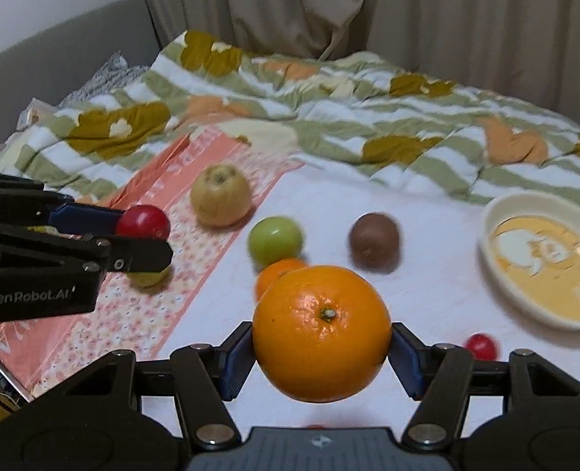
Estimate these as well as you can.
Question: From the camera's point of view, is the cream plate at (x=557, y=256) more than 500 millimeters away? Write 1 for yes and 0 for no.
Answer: 0

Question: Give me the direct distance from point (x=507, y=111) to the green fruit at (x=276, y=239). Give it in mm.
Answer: 1084 millimeters.

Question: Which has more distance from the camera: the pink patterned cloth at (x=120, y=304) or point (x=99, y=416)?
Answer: The pink patterned cloth at (x=120, y=304).

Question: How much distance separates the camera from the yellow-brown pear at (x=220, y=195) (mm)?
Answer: 382 millimeters.

